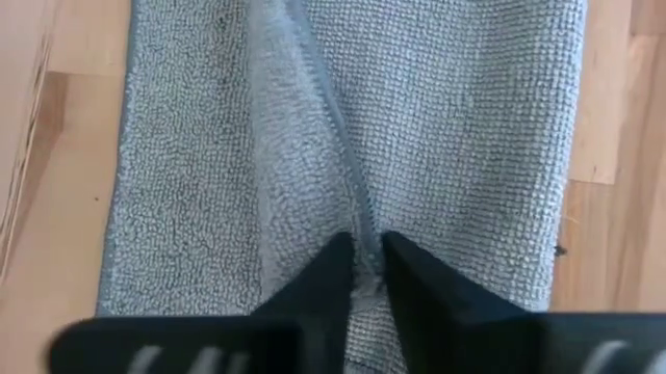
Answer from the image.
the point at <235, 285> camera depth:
12.0 centimeters.
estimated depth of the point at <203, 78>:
12.9 centimeters.
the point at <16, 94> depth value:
14.3 centimeters.
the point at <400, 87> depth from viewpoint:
11.4 centimeters.
